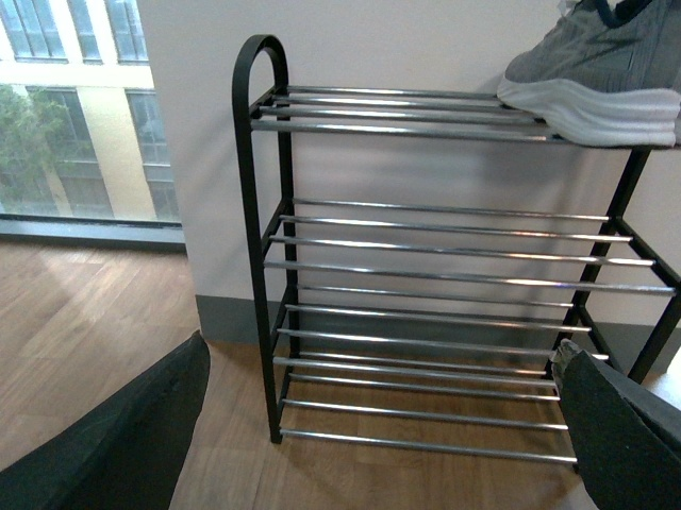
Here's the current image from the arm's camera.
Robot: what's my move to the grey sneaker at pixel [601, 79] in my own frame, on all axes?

Right: 18.4 cm; up: 3.1 cm; forward: 25.7 cm

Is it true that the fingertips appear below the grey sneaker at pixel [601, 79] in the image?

Yes

